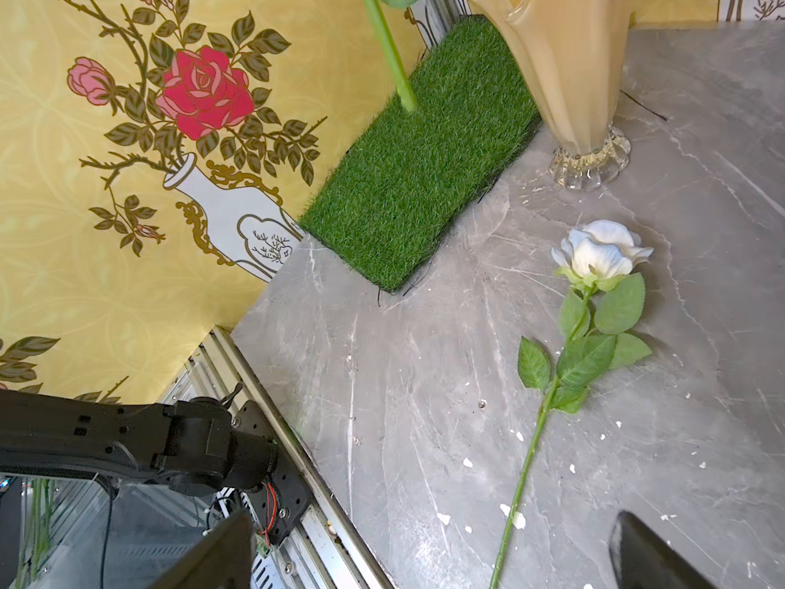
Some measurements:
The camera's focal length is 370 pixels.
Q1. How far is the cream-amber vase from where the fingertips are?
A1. ~0.336m

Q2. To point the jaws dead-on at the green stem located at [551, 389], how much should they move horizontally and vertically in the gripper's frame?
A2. 0.120m right; 0.131m down

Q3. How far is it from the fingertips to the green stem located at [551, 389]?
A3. ~0.294m

